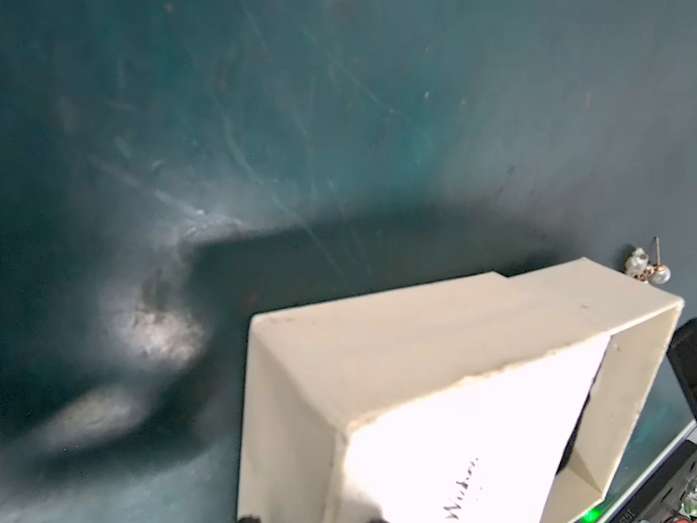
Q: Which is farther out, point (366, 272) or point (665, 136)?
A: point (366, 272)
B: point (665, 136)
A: B: point (665, 136)
